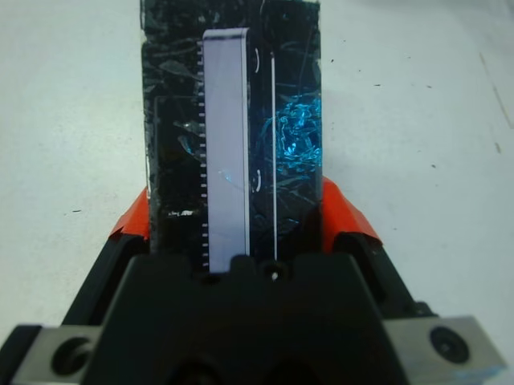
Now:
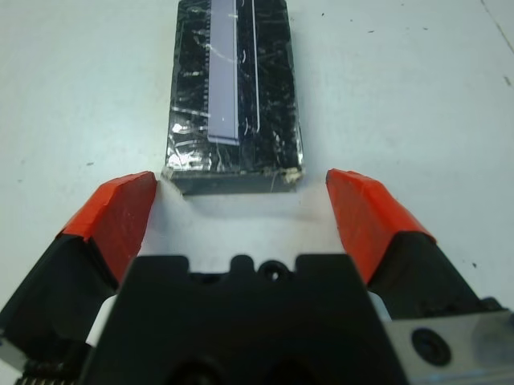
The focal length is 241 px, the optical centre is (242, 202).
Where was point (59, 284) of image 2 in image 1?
on the gripper
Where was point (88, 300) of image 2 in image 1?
on the gripper
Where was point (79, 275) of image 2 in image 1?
on the gripper
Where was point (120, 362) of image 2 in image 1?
on the gripper
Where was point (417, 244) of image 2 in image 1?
on the gripper
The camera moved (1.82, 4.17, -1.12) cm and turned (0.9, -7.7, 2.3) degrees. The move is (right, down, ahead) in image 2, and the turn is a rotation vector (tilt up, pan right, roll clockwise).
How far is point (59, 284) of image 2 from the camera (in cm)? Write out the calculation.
In image 1: it moves with the camera, so can't triangulate
Estimated depth ~ 6.8 cm
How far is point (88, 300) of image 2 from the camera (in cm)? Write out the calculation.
In image 1: it moves with the camera, so can't triangulate
Estimated depth ~ 7.9 cm
